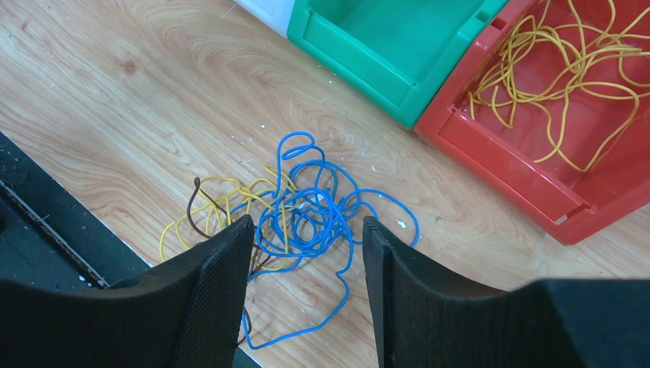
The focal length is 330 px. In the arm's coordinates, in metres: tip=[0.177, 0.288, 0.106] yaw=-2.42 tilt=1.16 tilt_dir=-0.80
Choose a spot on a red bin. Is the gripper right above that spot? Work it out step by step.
Red bin: pixel (574, 201)
Going straight down, the gripper lands at: (324, 241)
Error right in the image ≈ 0.146 m
Error up in the image ≈ 0.021 m
Image right, in the arm's axes = (cos(yaw), sin(yaw)) = (cos(-2.42), sin(-2.42)) = (-0.751, -0.661)
Image up, in the arm's axes = (-sin(yaw), cos(yaw)) = (0.661, -0.751)
Move = error right × image right + error up × image up = 0.146 × (-0.751, -0.661) + 0.021 × (0.661, -0.751) = (-0.096, -0.112) m
Goal = tip + move = (0.177, 0.288) + (-0.096, -0.112) = (0.081, 0.176) m
Distance to move = √((-0.096)² + (-0.112)²) = 0.148 m
Lined up (within 0.02 m)? 0.148 ≥ 0.02, so no
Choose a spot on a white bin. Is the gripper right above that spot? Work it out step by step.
White bin: pixel (276, 21)
Going straight down, the gripper lands at: (324, 241)
Error right in the image ≈ -0.036 m
Error up in the image ≈ 0.166 m
Image right, in the arm's axes = (cos(yaw), sin(yaw)) = (cos(-2.42), sin(-2.42)) = (-0.751, -0.661)
Image up, in the arm's axes = (-sin(yaw), cos(yaw)) = (0.661, -0.751)
Move = error right × image right + error up × image up = -0.036 × (-0.751, -0.661) + 0.166 × (0.661, -0.751) = (0.137, -0.101) m
Goal = tip + move = (0.177, 0.288) + (0.137, -0.101) = (0.314, 0.187) m
Distance to move = √(0.137² + (-0.101)²) = 0.170 m
Lined up (within 0.02 m)? 0.170 ≥ 0.02, so no
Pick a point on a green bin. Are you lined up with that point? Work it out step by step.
Green bin: pixel (391, 44)
Going straight down, the gripper lands at: (324, 241)
Error right in the image ≈ 0.053 m
Error up in the image ≈ 0.164 m
Image right, in the arm's axes = (cos(yaw), sin(yaw)) = (cos(-2.42), sin(-2.42)) = (-0.751, -0.661)
Image up, in the arm's axes = (-sin(yaw), cos(yaw)) = (0.661, -0.751)
Move = error right × image right + error up × image up = 0.053 × (-0.751, -0.661) + 0.164 × (0.661, -0.751) = (0.069, -0.158) m
Goal = tip + move = (0.177, 0.288) + (0.069, -0.158) = (0.246, 0.130) m
Distance to move = √(0.069² + (-0.158)²) = 0.172 m
Lined up (within 0.02 m)? 0.172 ≥ 0.02, so no
